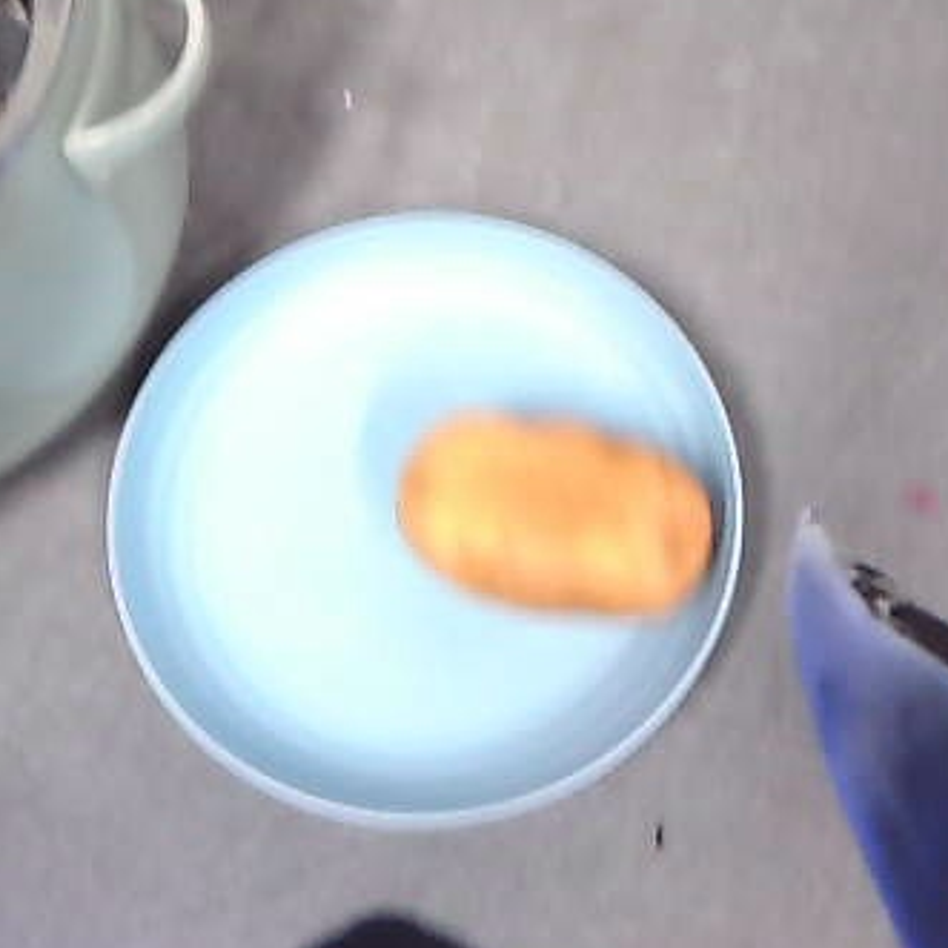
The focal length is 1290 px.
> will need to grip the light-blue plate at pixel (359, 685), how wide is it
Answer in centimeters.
19.8
